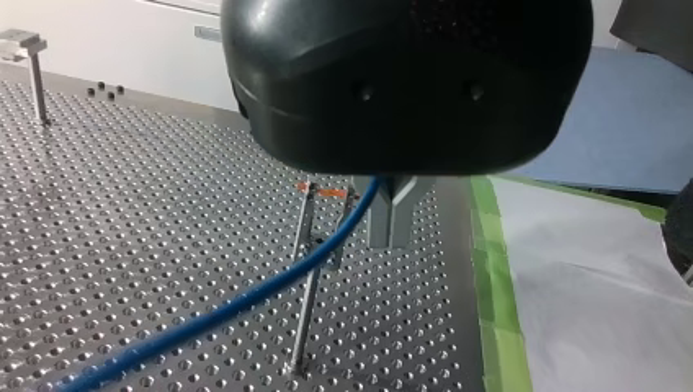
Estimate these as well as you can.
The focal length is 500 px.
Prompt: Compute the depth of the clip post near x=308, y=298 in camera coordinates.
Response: 34.7 centimeters

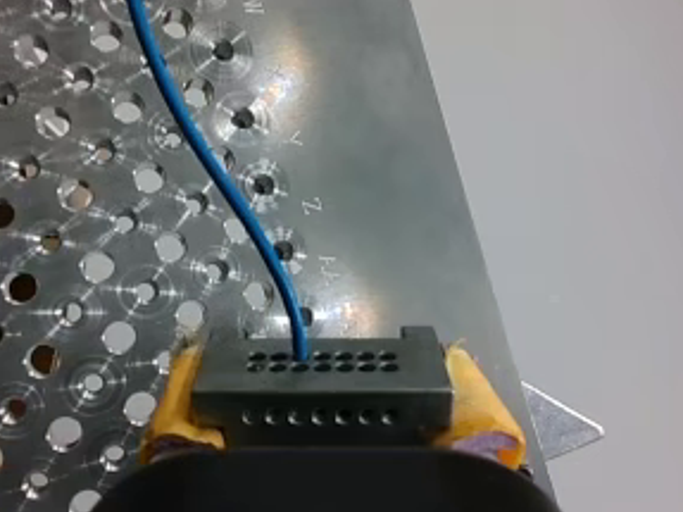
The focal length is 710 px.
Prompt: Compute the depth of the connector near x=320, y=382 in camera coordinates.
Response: 10.9 centimeters

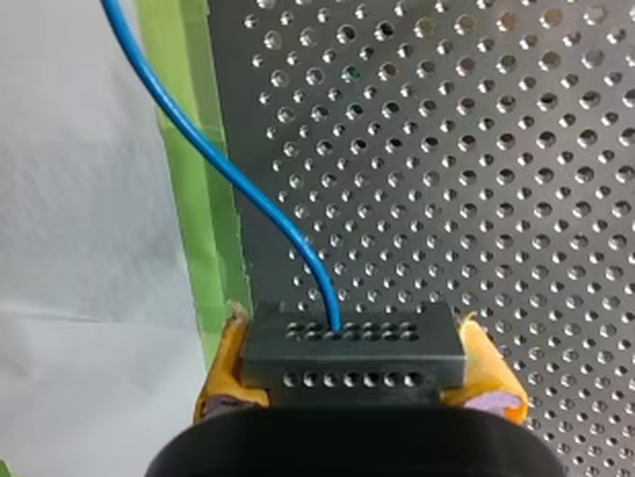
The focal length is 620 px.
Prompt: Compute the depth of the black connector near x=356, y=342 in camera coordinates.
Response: 11.2 centimeters

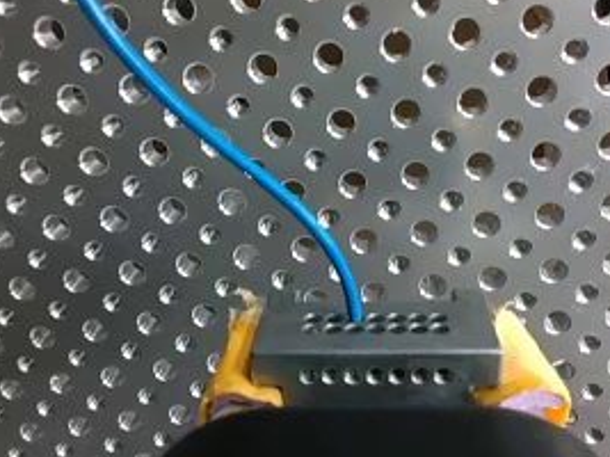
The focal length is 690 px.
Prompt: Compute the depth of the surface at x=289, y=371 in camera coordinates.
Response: 11.0 centimeters

